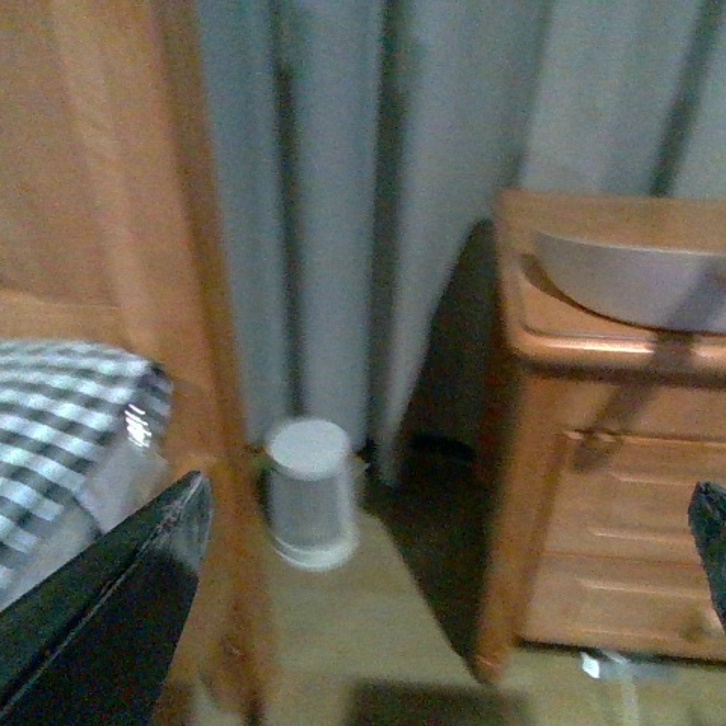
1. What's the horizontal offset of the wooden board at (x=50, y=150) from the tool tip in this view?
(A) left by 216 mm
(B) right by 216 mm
A
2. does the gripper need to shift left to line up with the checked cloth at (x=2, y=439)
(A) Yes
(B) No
A
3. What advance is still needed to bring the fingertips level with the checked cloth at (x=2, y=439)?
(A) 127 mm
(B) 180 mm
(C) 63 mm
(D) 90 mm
B
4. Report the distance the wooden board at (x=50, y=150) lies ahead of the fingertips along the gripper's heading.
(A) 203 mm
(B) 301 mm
B
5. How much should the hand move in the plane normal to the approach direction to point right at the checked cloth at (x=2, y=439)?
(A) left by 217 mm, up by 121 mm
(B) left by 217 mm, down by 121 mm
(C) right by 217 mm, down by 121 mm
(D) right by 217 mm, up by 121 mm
B
